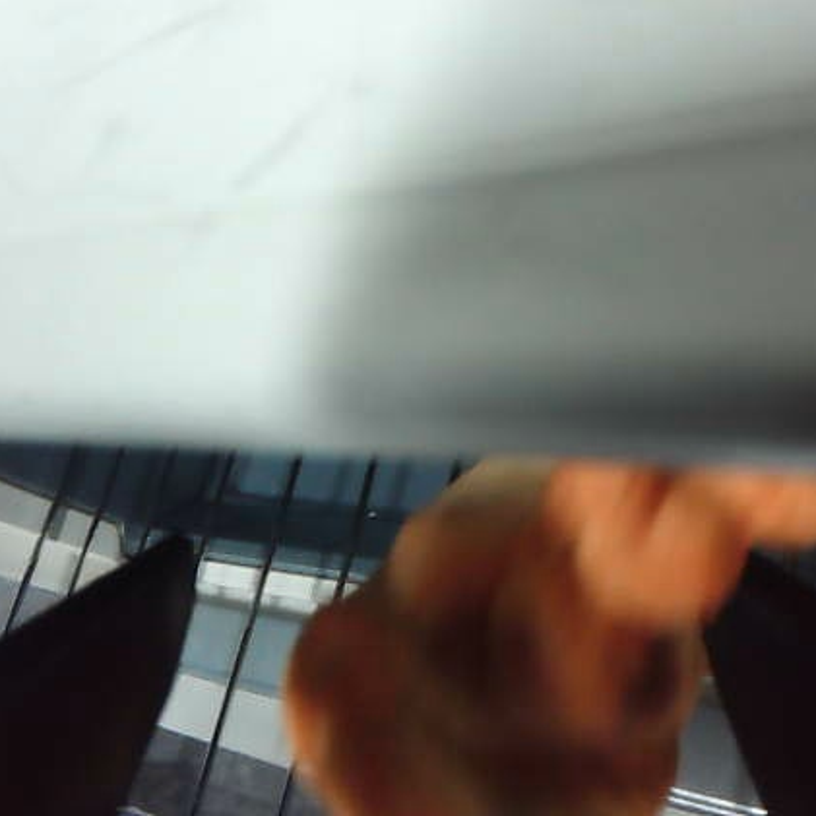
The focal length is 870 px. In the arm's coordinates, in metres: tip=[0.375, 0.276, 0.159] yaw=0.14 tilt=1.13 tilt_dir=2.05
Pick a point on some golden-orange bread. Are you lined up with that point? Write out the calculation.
Golden-orange bread: at (504, 659)
Spot straight below the gripper: (449, 558)
Error right in the image ≈ 0.013 m
Error up in the image ≈ -0.018 m
Image right, in the arm's axes = (cos(yaw), sin(yaw)) = (cos(0.14), sin(0.14)) = (0.990, 0.140)
Image up, in the arm's axes = (-sin(yaw), cos(yaw)) = (-0.140, 0.990)
Move = error right × image right + error up × image up = 0.013 × (0.990, 0.140) + (-0.018) × (-0.140, 0.990) = (0.015, -0.016) m
Goal = tip + move = (0.375, 0.276) + (0.015, -0.016) = (0.390, 0.260) m
Distance to move = √(0.015² + (-0.016)²) = 0.022 m
Lined up (within 0.02 m)? 0.022 ≥ 0.02, so no
